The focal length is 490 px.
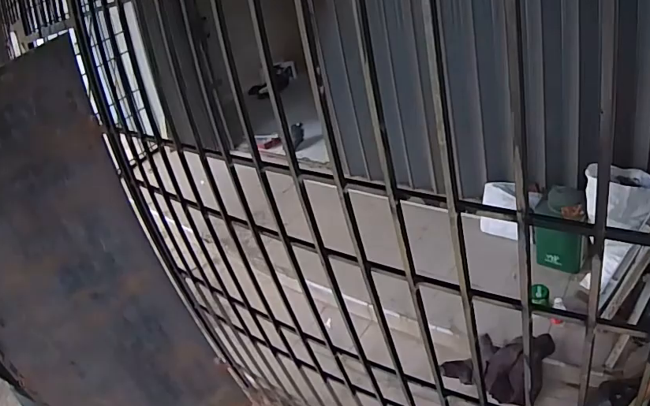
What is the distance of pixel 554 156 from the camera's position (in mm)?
2041

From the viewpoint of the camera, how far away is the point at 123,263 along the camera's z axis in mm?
1703

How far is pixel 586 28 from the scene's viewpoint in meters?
1.716

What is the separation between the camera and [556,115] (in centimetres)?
195.6

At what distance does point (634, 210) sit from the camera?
5.702 feet
